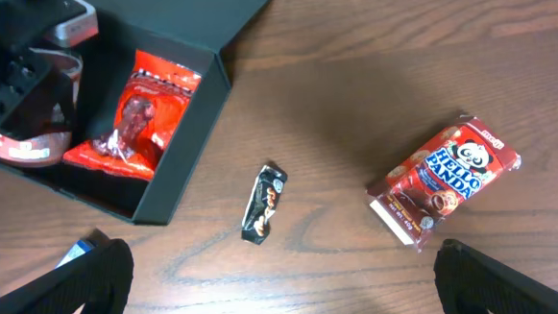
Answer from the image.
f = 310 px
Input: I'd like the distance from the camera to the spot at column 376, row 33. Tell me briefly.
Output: Around 0.400 meters.
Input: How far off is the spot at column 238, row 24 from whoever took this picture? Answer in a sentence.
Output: Its depth is about 0.336 meters.
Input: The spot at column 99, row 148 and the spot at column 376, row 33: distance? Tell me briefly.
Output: ~0.354 meters
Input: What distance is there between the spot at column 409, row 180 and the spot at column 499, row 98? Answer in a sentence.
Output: They're about 0.179 meters apart.
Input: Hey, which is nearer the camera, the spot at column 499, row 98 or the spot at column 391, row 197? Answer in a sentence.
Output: The spot at column 391, row 197 sits closer.
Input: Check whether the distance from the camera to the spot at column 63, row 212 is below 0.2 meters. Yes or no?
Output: No.
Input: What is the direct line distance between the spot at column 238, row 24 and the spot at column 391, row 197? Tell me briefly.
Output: About 0.243 meters, straight-line.
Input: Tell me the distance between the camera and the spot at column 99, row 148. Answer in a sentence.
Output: I'd estimate 0.317 meters.
